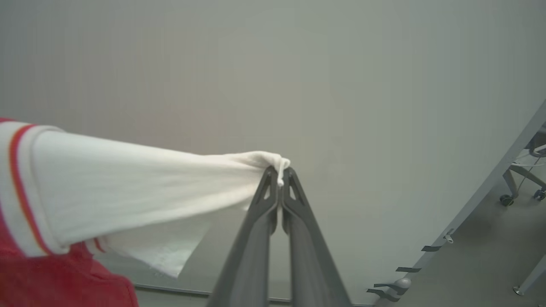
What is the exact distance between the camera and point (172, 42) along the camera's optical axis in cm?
25.7

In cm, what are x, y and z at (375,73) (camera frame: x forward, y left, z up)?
(27.5, -13.7, 10.4)

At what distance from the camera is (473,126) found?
31.0 cm

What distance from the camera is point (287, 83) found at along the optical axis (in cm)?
28.2

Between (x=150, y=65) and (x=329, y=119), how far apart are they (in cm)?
25.5

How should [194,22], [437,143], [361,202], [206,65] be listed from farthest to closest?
[361,202] → [437,143] → [206,65] → [194,22]

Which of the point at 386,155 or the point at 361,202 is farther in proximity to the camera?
the point at 361,202

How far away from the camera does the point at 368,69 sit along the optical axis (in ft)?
0.896

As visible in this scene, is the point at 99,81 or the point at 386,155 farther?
the point at 386,155

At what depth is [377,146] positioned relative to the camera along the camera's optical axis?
332mm

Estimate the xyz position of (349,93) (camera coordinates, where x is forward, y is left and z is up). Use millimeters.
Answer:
(288, -106, 82)

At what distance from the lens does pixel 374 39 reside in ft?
0.831

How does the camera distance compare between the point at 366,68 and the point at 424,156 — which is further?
the point at 424,156

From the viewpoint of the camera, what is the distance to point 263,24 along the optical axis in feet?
0.811

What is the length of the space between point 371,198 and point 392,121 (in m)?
0.156

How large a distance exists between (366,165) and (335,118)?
0.348ft

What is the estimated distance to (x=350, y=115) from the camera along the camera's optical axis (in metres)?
0.304

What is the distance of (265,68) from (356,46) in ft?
0.383

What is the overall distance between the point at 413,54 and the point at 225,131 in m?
0.276

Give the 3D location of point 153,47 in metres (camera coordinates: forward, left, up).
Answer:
(0.260, 0.150, 0.133)

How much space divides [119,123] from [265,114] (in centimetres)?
21.8

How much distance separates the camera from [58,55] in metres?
0.266

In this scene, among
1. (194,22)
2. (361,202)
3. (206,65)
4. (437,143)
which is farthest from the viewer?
(361,202)
